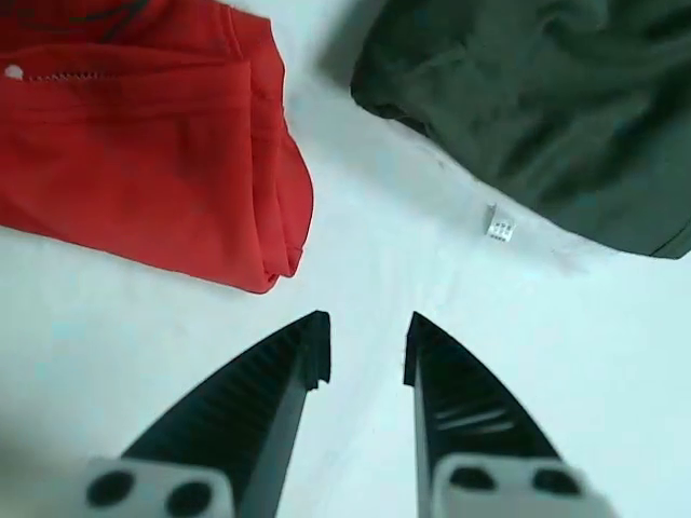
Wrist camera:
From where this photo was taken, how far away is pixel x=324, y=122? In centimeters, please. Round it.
24 cm
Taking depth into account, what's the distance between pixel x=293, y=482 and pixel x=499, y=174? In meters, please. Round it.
0.18 m
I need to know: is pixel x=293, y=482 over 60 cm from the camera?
no
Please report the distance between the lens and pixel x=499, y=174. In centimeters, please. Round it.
22 cm
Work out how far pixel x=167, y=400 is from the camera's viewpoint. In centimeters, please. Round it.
24 cm
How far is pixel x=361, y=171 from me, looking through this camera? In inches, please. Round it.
10 in
